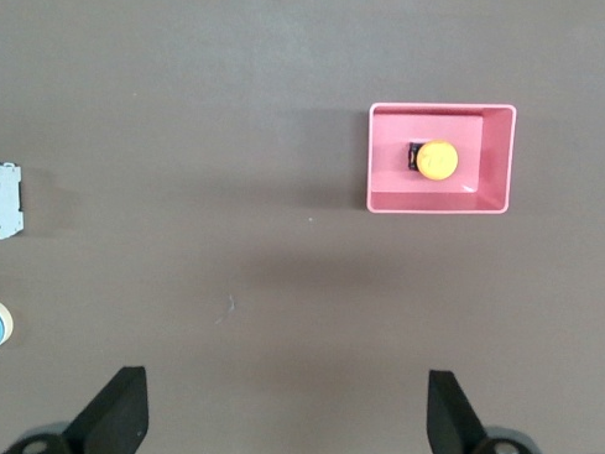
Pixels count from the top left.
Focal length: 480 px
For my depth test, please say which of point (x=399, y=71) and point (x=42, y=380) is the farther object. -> Point (x=42, y=380) is the more distant one.
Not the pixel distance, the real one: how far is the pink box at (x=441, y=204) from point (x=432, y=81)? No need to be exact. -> My estimate is 138 mm.
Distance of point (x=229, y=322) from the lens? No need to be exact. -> Estimated at 589 mm.
